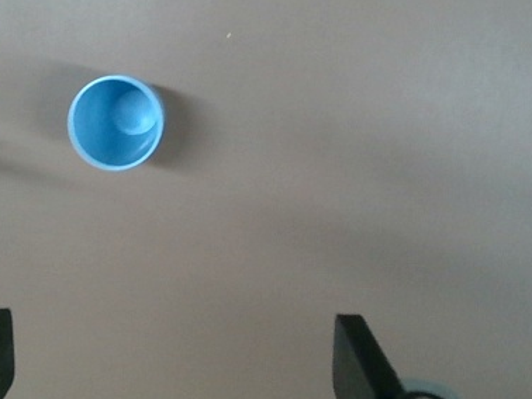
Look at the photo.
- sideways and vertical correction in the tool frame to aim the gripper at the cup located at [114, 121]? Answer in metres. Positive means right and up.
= (-0.086, 0.044)
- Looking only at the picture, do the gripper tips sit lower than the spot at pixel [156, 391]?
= no
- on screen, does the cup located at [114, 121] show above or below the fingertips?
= above
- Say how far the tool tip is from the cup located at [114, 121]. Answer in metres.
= 0.409
